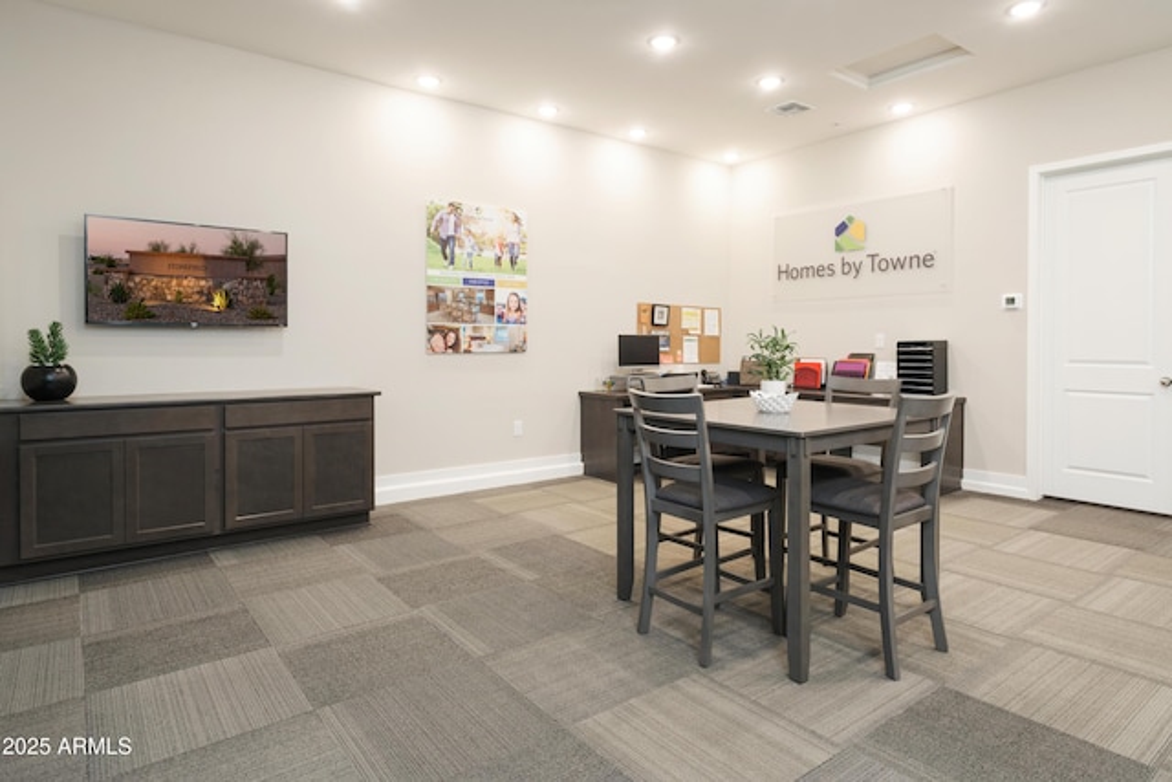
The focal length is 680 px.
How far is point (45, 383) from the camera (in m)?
3.453
